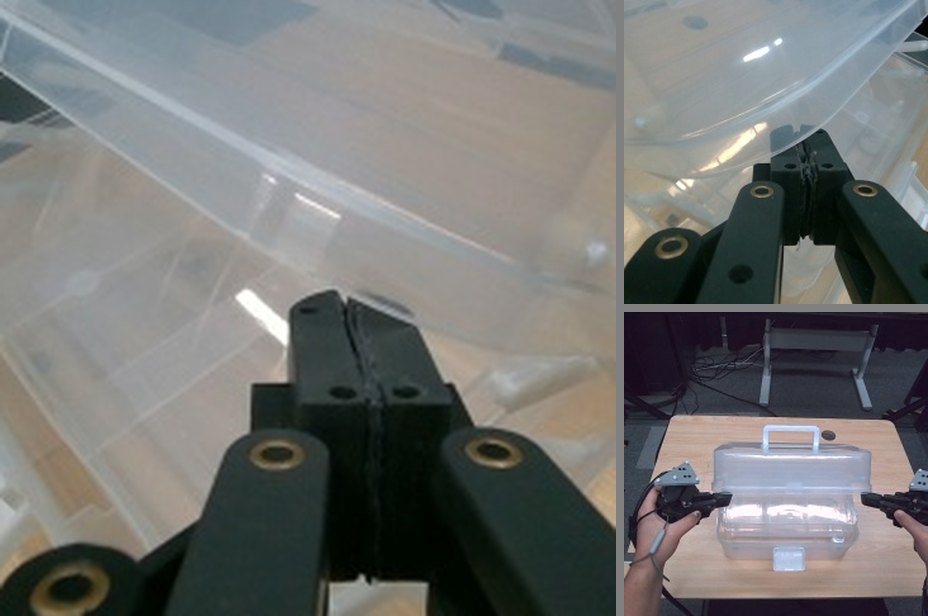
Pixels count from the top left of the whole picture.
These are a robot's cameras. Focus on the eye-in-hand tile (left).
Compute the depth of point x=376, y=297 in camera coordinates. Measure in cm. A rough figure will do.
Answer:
10 cm
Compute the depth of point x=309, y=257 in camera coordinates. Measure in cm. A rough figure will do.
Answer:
11 cm
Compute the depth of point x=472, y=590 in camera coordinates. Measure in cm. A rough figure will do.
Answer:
7 cm
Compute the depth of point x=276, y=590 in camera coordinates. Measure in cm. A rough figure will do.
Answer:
5 cm
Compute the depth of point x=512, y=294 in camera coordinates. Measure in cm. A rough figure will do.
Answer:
9 cm
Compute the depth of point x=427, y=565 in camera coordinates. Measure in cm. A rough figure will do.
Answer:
8 cm
